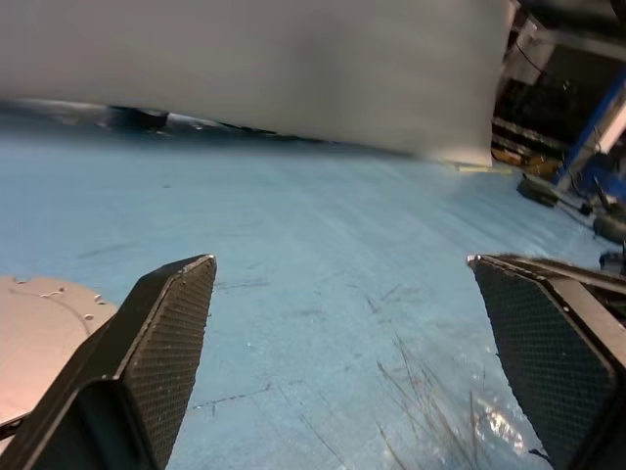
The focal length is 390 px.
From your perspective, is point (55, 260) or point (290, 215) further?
point (290, 215)

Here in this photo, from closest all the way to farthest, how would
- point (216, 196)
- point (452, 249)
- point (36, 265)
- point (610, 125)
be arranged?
point (36, 265), point (216, 196), point (452, 249), point (610, 125)

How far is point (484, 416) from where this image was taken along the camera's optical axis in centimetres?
23.6

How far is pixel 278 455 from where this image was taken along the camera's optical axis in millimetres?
175

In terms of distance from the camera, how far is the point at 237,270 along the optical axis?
0.288 meters

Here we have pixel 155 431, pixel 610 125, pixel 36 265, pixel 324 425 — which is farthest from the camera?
pixel 610 125

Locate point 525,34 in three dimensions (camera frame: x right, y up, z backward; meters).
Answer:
(0.544, 0.529, -0.980)

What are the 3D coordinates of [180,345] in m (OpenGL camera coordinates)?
(-0.028, -0.022, -0.081)

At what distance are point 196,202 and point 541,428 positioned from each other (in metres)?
0.336

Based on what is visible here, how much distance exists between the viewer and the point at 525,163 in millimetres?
1069

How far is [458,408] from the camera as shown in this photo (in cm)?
23.5

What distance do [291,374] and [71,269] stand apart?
0.153 meters

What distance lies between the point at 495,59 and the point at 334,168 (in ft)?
1.962

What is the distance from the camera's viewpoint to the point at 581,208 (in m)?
0.835

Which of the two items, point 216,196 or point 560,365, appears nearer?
point 560,365

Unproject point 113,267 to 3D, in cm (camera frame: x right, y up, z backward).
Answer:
(-13.2, -1.9, -25.1)

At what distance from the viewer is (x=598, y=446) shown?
2.45 inches

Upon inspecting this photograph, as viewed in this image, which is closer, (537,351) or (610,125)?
(537,351)

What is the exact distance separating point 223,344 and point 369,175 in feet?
1.454

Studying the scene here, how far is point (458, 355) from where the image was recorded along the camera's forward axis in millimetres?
279

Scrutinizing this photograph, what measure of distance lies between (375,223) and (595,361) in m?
0.387

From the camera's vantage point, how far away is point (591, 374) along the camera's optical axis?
2.46 inches

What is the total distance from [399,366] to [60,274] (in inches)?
8.68
